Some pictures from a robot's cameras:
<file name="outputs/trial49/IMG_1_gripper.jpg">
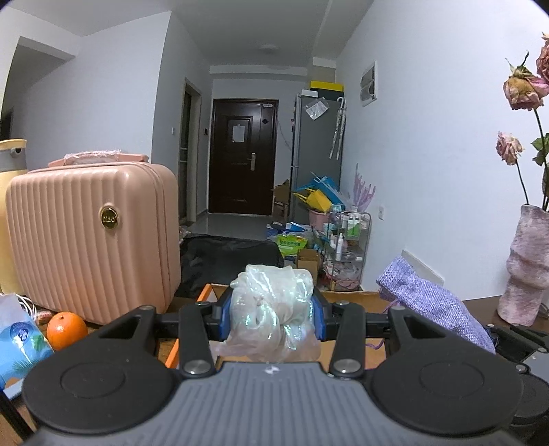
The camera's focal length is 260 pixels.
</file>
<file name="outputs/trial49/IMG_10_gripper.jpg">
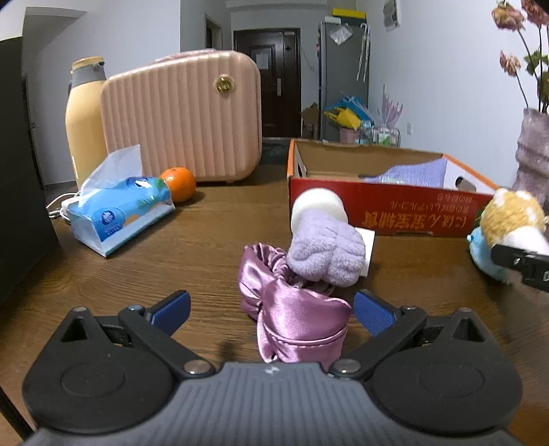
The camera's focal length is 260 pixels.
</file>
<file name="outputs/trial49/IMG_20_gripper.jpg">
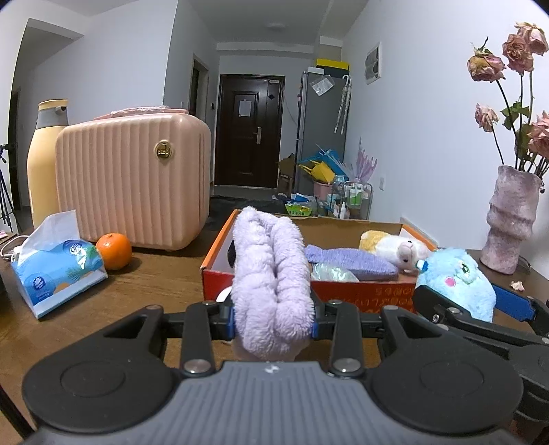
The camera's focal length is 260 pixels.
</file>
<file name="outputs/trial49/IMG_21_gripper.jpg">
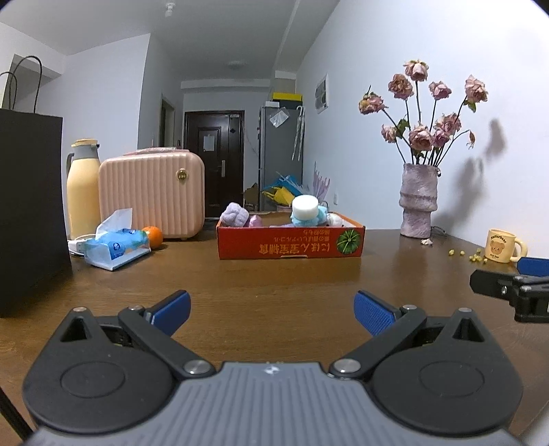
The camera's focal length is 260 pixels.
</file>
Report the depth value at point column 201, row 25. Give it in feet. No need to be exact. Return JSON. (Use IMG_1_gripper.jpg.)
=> {"answer_ft": 8}
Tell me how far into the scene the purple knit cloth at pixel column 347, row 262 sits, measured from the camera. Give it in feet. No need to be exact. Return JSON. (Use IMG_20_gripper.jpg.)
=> {"answer_ft": 1}
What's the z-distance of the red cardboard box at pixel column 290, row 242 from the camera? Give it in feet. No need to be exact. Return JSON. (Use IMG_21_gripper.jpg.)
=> {"answer_ft": 2}
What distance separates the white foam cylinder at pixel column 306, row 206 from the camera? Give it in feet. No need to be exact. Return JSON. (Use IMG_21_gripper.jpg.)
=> {"answer_ft": 2}
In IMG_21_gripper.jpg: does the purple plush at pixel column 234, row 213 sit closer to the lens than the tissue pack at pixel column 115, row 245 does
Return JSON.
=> {"answer": false}
